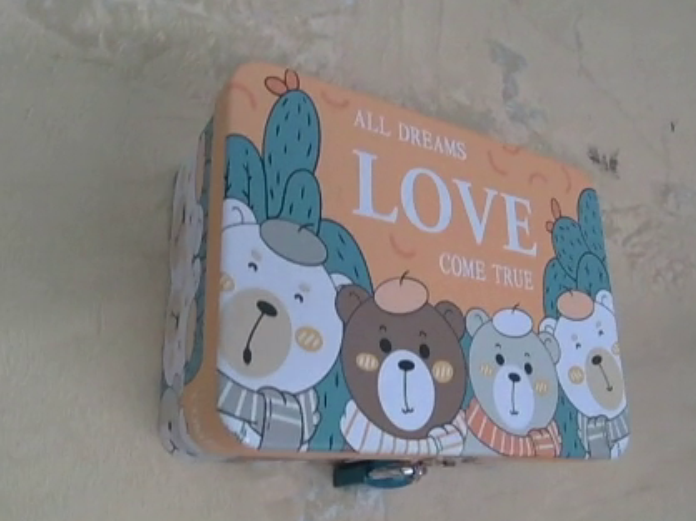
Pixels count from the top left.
- With the gripper opened to 400 millimeters, will the LOVE picture box located at x=400, y=272 fit between the fingers? Reply YES or NO.
- YES
- How far do you reckon the LOVE picture box located at x=400, y=272 is from the tiny teal padlock located at x=375, y=473?
- 79 millimeters
- Give me the range from the camera to the LOVE picture box located at x=400, y=272.
- 225 millimeters
